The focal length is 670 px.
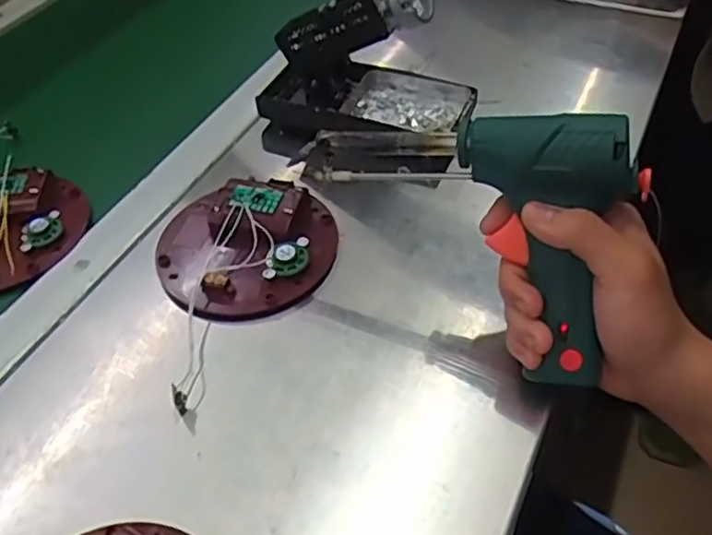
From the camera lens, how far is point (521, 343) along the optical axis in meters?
0.360

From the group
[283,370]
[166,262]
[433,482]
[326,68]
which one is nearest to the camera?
[433,482]

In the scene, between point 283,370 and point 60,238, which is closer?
point 283,370

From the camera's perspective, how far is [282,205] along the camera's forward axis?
46.6cm

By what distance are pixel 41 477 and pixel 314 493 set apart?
0.484ft

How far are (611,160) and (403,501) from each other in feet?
0.648

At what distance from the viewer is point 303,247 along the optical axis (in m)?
0.448

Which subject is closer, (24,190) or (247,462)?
(247,462)

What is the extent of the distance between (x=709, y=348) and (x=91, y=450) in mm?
334

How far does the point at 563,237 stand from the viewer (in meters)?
0.330

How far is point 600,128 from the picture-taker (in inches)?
13.02

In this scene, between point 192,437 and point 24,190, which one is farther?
point 24,190

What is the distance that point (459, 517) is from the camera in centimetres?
33.0

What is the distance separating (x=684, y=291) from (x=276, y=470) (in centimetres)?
77.9

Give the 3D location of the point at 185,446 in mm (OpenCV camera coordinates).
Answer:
(-93, 98, 364)

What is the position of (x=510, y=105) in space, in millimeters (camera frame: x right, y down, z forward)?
(131, -137, 567)

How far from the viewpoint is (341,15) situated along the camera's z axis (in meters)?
0.503

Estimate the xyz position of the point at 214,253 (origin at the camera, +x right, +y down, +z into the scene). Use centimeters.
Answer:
(-9.7, -1.0, 45.9)

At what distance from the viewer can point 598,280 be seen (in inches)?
13.21

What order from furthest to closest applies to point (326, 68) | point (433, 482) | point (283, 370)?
point (326, 68)
point (283, 370)
point (433, 482)

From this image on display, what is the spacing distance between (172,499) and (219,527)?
0.029 m

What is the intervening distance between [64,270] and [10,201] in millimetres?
77

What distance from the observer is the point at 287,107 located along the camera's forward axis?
536 millimetres
